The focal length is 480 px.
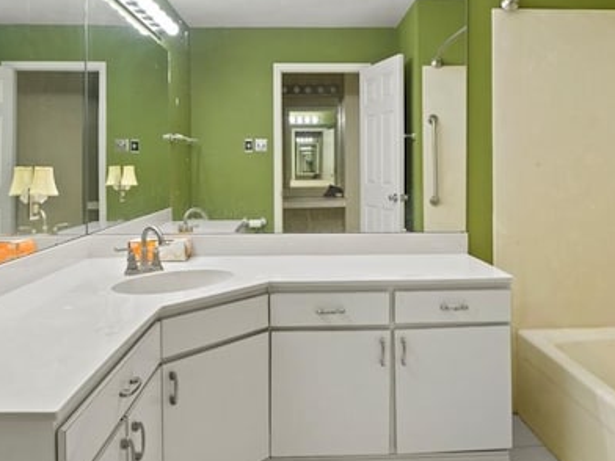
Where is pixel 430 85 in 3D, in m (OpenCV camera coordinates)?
(0.58, -0.69, 2.21)

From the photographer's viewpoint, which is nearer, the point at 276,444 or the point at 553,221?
the point at 276,444

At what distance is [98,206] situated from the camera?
2.13 meters

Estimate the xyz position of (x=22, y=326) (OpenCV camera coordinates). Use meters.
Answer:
(-0.72, 0.24, 1.22)

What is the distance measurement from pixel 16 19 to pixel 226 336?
1.28 m

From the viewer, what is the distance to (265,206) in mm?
2251

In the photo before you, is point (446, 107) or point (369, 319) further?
point (446, 107)

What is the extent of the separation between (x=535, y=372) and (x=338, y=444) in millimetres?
969

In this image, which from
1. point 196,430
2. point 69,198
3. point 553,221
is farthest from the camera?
point 553,221

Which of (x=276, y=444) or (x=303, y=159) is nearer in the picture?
(x=276, y=444)

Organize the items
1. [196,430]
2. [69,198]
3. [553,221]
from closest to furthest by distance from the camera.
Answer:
1. [196,430]
2. [69,198]
3. [553,221]

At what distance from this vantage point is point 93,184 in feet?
6.79

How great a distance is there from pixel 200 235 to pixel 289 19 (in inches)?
43.1

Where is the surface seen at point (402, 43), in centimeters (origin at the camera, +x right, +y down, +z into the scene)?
(45, -89, 218)

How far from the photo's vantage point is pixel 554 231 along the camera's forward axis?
2305mm

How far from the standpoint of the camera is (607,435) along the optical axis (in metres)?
1.68

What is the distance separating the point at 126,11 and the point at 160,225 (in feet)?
3.28

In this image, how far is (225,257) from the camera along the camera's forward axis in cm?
220

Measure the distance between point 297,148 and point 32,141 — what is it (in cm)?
109

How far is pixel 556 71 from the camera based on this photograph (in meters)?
2.23

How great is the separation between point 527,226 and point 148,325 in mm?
1807

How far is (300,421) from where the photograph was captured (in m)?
1.80

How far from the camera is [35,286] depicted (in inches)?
63.8
